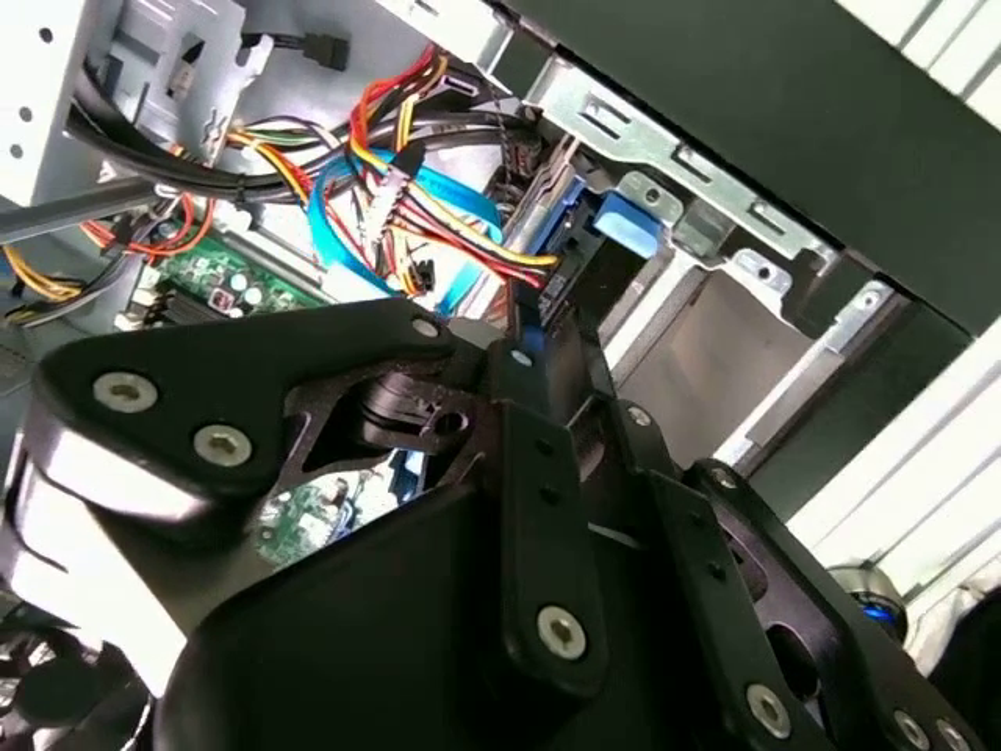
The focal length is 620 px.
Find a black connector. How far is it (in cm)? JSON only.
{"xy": [329, 50], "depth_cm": 28.0}
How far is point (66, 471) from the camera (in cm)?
6.6
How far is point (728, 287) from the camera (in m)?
0.272
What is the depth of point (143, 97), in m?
0.251
